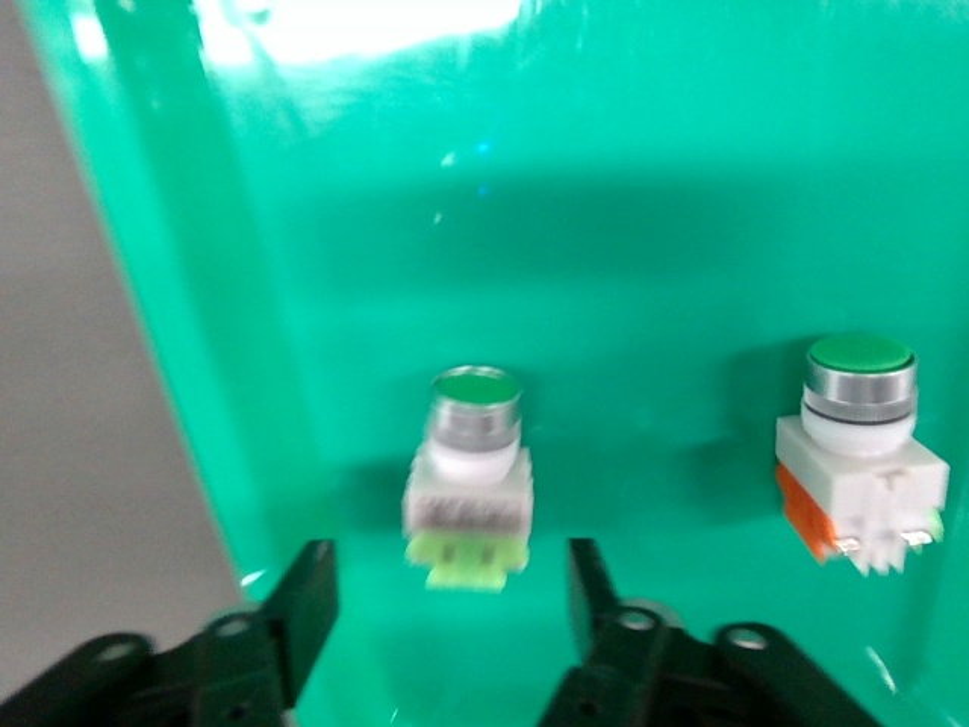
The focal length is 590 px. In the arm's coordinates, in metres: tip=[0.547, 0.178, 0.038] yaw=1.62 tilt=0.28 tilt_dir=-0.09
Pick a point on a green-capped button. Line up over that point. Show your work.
Green-capped button: at (470, 479)
Going straight down, the gripper lands at: (456, 562)
Gap right in the image ≈ 0.004 m
Gap up in the image ≈ 0.024 m
Image right, in the arm's axes = (cos(yaw), sin(yaw)) = (cos(1.62), sin(1.62)) = (-0.049, 0.999)
Image up, in the arm's axes = (-sin(yaw), cos(yaw)) = (-0.999, -0.049)
Move = gap right * image right + gap up * image up = 0.004 * (-0.049, 0.999) + 0.024 * (-0.999, -0.049) = (-0.024, 0.003) m
Target = tip + move = (0.547, 0.178) + (-0.024, 0.003) = (0.523, 0.181) m
Distance to move = sqrt((-0.024)^2 + 0.003^2) = 0.024 m
Lined up already (within 0.02 m)? 0.024 >= 0.02, so no
